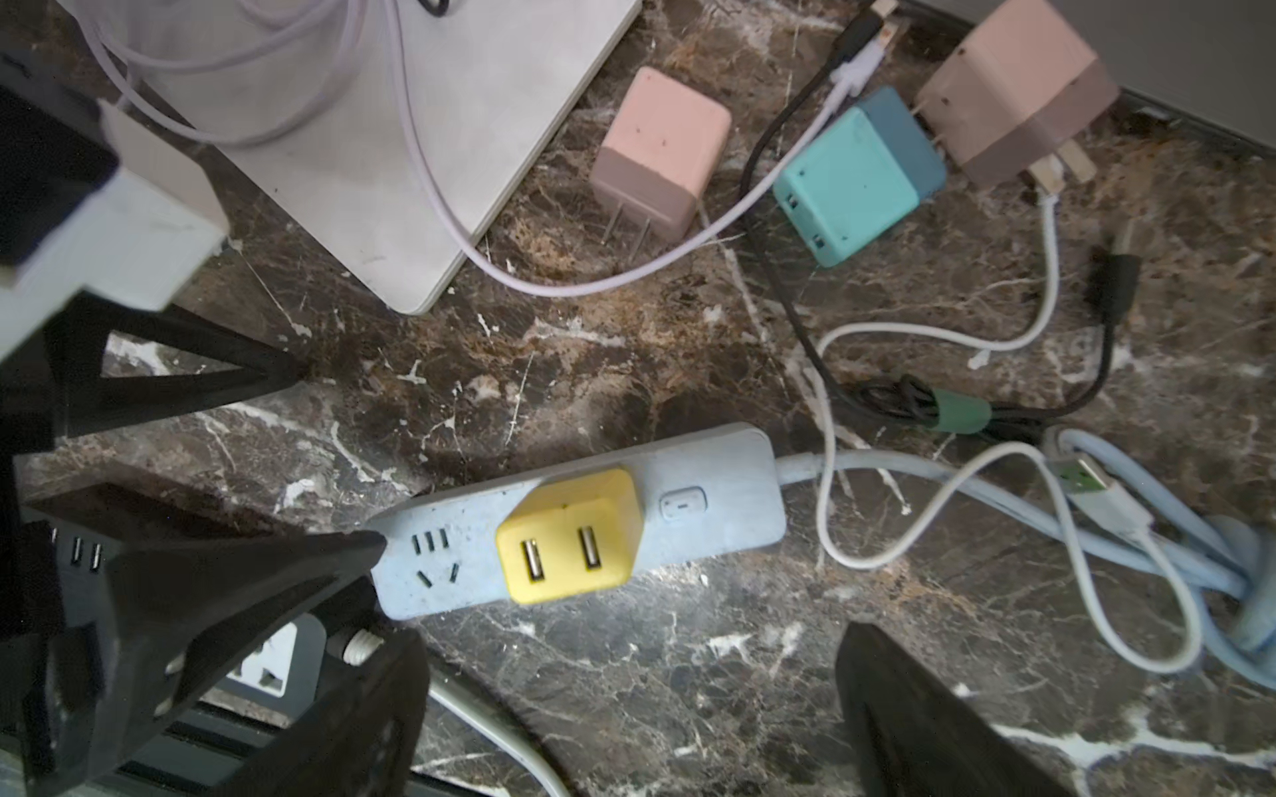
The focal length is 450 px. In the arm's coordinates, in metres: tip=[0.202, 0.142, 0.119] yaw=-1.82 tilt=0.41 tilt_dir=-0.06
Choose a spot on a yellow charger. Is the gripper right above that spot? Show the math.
Yellow charger: pixel (569, 538)
Spot straight below the gripper: (655, 520)
Gap right in the picture ≈ -0.024 m
Gap up in the picture ≈ 0.008 m (measured in the arm's xy plane; from this camera angle, the point appears below the landing spot)
Picture right, in the arm's axes = (cos(yaw), sin(yaw)) = (cos(-1.82), sin(-1.82)) = (-0.247, -0.969)
Picture up, in the arm's axes = (-sin(yaw), cos(yaw)) = (0.969, -0.247)
Move = gap right * picture right + gap up * picture up = -0.024 * (-0.247, -0.969) + 0.008 * (0.969, -0.247) = (0.014, 0.021) m
New position = tip + move = (0.202, 0.142) + (0.014, 0.021) = (0.216, 0.163) m
Distance to move = sqrt(0.014^2 + 0.021^2) = 0.025 m
Lined up (within 0.02 m)? 0.025 >= 0.02, so no
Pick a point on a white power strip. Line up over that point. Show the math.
White power strip: pixel (706, 483)
Spot straight below the gripper: (655, 520)
Gap right in the picture ≈ 0.020 m
Gap up in the picture ≈ 0.014 m
Picture right, in the arm's axes = (cos(yaw), sin(yaw)) = (cos(-1.82), sin(-1.82)) = (-0.247, -0.969)
Picture up, in the arm's axes = (-sin(yaw), cos(yaw)) = (0.969, -0.247)
Move = gap right * picture right + gap up * picture up = 0.020 * (-0.247, -0.969) + 0.014 * (0.969, -0.247) = (0.009, -0.023) m
New position = tip + move = (0.202, 0.142) + (0.009, -0.023) = (0.211, 0.119) m
Distance to move = sqrt(0.009^2 + (-0.023)^2) = 0.025 m
Lined up already (within 0.02 m)? 0.025 >= 0.02, so no
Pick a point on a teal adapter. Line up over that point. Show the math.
Teal adapter: pixel (866, 173)
Spot straight below the gripper: (655, 520)
Gap right in the picture ≈ 0.075 m
Gap up in the picture ≈ 0.122 m
Picture right, in the arm's axes = (cos(yaw), sin(yaw)) = (cos(-1.82), sin(-1.82)) = (-0.247, -0.969)
Picture up, in the arm's axes = (-sin(yaw), cos(yaw)) = (0.969, -0.247)
Move = gap right * picture right + gap up * picture up = 0.075 * (-0.247, -0.969) + 0.122 * (0.969, -0.247) = (0.100, -0.103) m
New position = tip + move = (0.202, 0.142) + (0.100, -0.103) = (0.302, 0.039) m
Distance to move = sqrt(0.100^2 + (-0.103)^2) = 0.144 m
Lined up already (within 0.02 m)? 0.144 >= 0.02, so no
